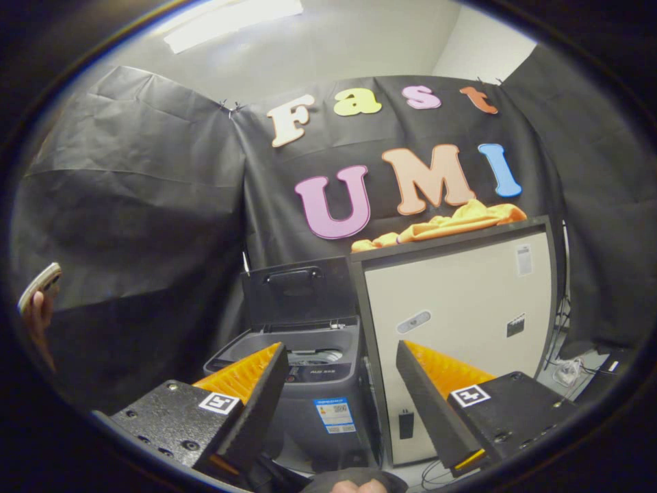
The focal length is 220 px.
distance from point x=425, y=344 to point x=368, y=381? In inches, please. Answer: The actual distance between point x=425, y=344 and point x=368, y=381 is close to 9.3 inches.
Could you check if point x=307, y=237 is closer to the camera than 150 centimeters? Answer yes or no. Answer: Yes
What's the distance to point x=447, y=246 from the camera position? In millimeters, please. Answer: Looking through the camera, point x=447, y=246 is about 292 millimeters away.
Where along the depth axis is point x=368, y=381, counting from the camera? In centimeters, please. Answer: The camera is separated from point x=368, y=381 by 43.4 centimeters.
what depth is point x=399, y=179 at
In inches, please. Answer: In this image, the depth of point x=399, y=179 is roughly 30.5 inches.
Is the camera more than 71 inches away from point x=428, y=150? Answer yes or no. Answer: No
